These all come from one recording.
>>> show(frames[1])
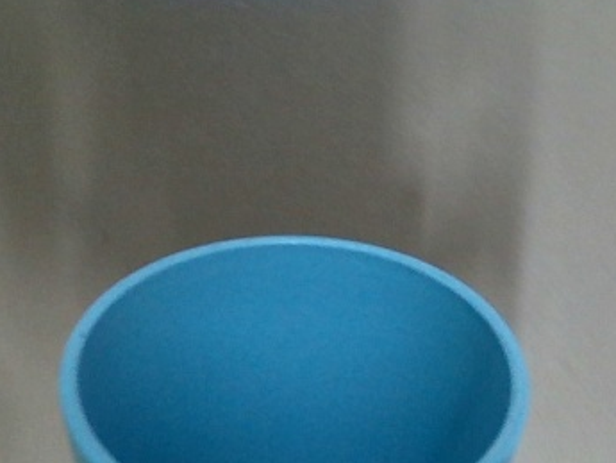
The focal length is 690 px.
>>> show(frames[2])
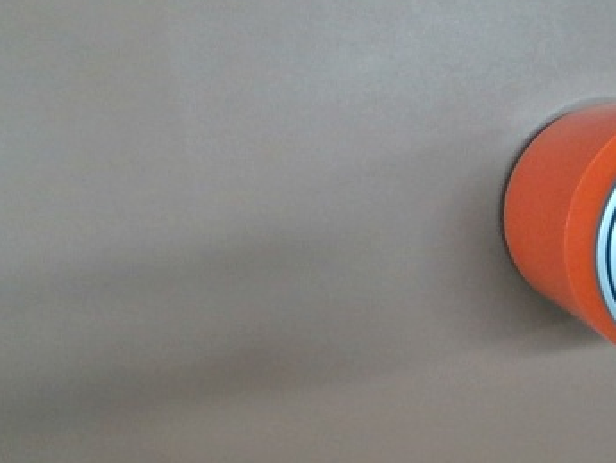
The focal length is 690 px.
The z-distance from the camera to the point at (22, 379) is 0.65 meters.
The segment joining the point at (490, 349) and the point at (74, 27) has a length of 0.46 meters.
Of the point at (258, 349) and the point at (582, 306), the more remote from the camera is the point at (258, 349).
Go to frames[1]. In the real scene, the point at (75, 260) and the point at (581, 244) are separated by 0.13 meters, point to point.
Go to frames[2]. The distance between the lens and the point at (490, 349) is 0.63 meters.
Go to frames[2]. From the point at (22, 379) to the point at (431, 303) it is 0.39 meters.
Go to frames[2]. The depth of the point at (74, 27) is 0.60 meters.
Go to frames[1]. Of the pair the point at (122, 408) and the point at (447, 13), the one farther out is the point at (447, 13).
